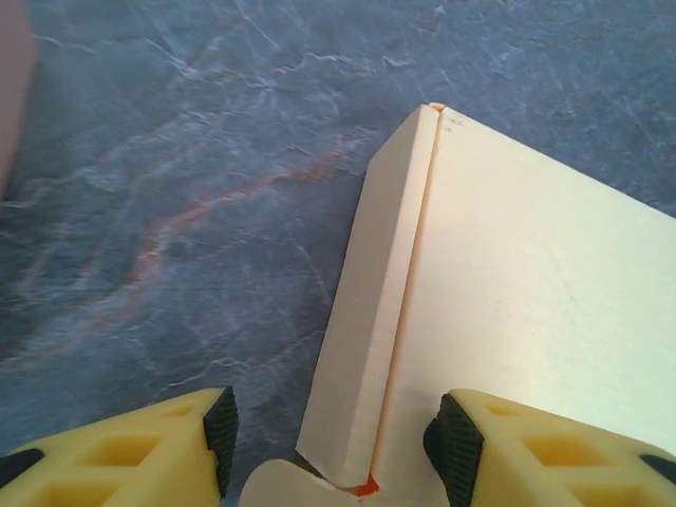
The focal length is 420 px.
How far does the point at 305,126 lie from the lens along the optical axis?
15.2 cm

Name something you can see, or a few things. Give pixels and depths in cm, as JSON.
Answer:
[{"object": "box", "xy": [528, 275], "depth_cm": 11.6}]

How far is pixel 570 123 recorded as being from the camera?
0.670 ft

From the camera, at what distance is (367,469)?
3.50 inches

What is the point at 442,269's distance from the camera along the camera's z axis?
10.6cm

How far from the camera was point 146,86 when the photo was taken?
0.444 ft

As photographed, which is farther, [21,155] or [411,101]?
[411,101]

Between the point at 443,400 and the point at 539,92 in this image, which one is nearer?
the point at 443,400

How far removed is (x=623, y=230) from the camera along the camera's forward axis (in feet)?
0.440

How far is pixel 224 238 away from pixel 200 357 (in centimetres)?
3.7

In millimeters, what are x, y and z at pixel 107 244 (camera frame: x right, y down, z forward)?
(-65, -3, 120)

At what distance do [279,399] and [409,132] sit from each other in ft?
0.289

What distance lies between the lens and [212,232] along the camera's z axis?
0.429ft

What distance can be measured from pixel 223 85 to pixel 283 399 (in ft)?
0.354

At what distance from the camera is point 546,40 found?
0.214m

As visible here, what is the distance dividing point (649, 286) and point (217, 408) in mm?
137

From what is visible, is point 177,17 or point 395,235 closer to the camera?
point 395,235

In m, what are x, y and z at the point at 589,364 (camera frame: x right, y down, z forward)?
(0.074, 0.032, 0.119)
